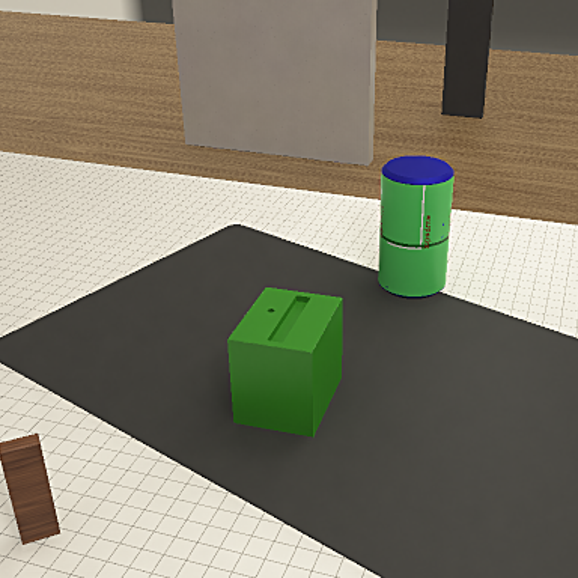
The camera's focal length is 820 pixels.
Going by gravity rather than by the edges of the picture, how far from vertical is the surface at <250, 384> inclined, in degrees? 0 degrees
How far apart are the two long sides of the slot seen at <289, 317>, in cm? 1 cm
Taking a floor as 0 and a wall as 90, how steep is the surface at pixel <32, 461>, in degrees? 90 degrees
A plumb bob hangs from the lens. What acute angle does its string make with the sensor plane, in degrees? 29 degrees
